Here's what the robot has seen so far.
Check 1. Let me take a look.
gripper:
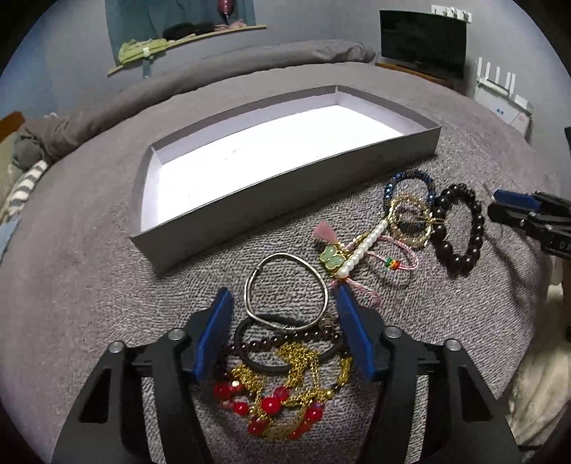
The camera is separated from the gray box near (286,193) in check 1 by 0.136 m.
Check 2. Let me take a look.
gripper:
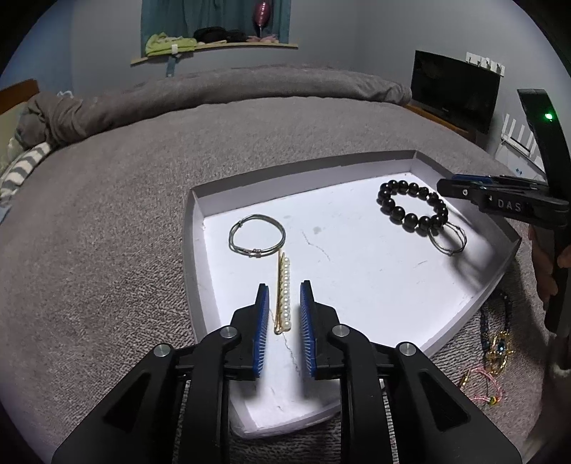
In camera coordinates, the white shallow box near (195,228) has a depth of 0.164 m.
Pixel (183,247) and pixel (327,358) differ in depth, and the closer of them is pixel (327,358).
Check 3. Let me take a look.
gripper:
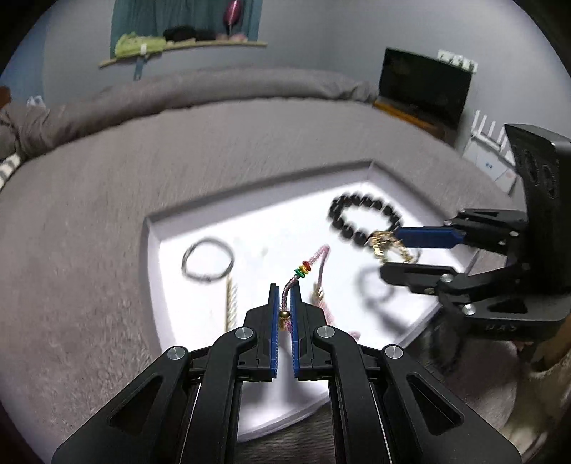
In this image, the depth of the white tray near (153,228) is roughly 0.181 m.
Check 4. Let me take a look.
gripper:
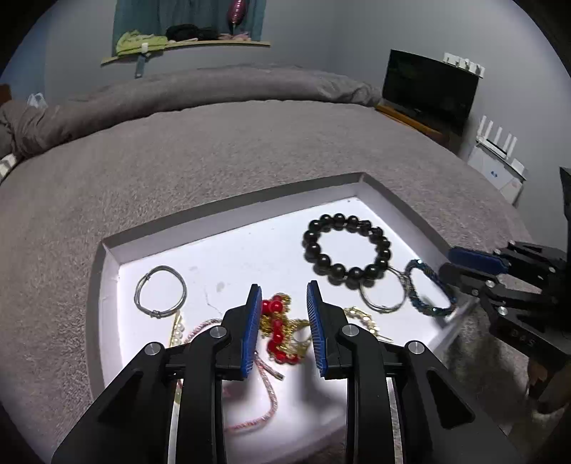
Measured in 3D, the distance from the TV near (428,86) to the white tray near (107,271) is 1.683 m.
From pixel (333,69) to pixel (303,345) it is 2.592 m.
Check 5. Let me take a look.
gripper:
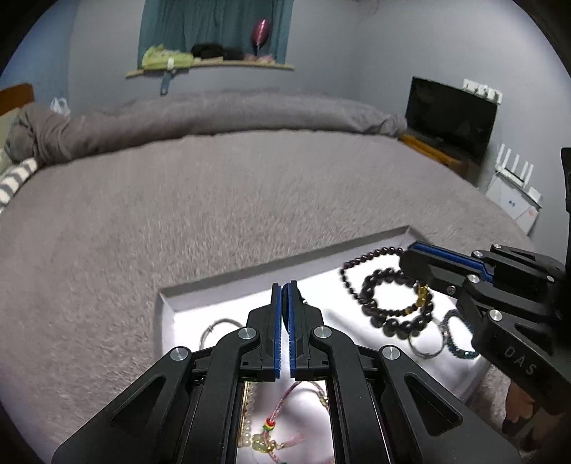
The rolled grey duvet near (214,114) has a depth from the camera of 0.575 m.
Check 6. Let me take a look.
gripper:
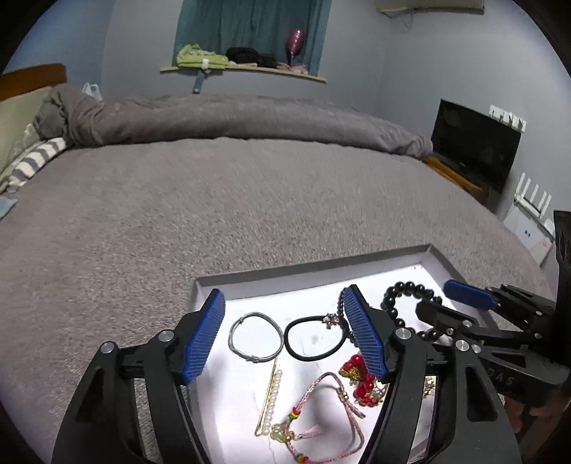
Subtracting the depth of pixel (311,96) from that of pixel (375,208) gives -1.513 m.
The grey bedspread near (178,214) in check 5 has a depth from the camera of 0.285 m.
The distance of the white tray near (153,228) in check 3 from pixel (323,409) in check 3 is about 0.202 m.
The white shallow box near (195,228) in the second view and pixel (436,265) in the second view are 0.204 m apart.
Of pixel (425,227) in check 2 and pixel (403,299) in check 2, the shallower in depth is pixel (403,299) in check 2.
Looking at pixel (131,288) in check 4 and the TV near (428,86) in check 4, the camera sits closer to pixel (131,288) in check 4.
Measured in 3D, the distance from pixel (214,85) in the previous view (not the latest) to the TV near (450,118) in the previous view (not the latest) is 1.930 m.
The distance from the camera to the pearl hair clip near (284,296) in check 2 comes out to 0.138 m.
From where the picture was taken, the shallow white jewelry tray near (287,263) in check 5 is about 0.197 m away.
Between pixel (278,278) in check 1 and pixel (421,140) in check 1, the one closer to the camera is pixel (278,278) in check 1.
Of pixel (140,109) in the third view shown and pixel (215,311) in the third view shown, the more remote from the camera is pixel (140,109) in the third view shown.
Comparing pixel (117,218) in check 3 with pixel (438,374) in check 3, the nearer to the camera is pixel (438,374) in check 3.
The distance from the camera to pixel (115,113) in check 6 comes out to 0.504 m.
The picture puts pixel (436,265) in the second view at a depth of 0.156 m.
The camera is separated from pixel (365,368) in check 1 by 0.065 m.
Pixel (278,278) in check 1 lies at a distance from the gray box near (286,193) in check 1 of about 0.053 m.
